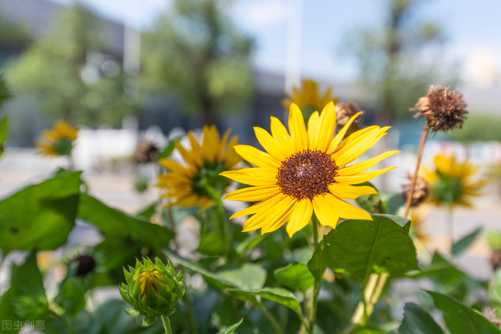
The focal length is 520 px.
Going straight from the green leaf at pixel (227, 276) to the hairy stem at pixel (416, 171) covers 113 millimeters.
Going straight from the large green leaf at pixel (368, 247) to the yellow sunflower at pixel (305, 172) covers 44 millimeters.
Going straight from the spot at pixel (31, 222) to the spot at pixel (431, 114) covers 232 millimeters.
